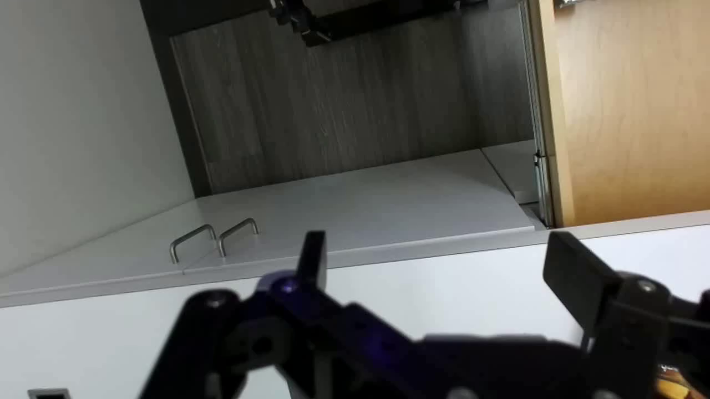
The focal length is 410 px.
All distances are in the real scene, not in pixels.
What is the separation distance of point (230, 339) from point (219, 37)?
4.408ft

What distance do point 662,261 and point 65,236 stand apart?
3.540ft

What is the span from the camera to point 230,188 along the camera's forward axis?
1380 millimetres

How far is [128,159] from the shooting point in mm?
1137

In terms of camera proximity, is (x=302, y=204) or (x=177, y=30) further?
(x=177, y=30)

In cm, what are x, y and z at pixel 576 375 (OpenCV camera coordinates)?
(4.1, 3.3, 7.6)

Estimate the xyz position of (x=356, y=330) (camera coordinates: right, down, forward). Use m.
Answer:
(0.000, 0.029, 0.090)

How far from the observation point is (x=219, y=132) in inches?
52.80

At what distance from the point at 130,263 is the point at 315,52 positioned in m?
0.831

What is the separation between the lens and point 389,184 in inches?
35.09

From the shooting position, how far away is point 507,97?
1149 millimetres

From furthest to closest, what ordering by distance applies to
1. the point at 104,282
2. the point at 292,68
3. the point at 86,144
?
the point at 292,68 → the point at 86,144 → the point at 104,282

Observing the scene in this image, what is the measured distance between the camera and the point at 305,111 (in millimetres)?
1270

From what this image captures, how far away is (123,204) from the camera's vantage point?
1.087 m

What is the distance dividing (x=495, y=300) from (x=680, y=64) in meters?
0.391

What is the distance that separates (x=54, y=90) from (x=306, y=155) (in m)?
0.655

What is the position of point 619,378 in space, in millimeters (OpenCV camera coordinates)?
(47, 32, 73)

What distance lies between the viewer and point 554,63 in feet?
1.585

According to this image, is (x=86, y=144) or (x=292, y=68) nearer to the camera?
(x=86, y=144)

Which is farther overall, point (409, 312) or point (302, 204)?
point (302, 204)

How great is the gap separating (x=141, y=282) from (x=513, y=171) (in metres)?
0.640

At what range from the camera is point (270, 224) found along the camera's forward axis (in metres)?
0.721

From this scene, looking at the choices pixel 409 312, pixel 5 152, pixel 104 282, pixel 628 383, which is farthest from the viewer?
pixel 5 152
